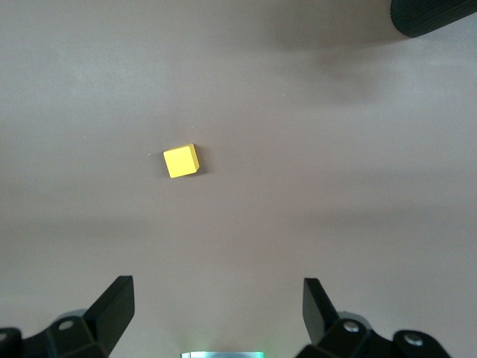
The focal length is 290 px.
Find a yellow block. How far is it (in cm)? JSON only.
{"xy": [181, 158], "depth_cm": 52.4}
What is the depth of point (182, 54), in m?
0.528
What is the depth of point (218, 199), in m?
0.591
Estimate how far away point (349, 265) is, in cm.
62.0
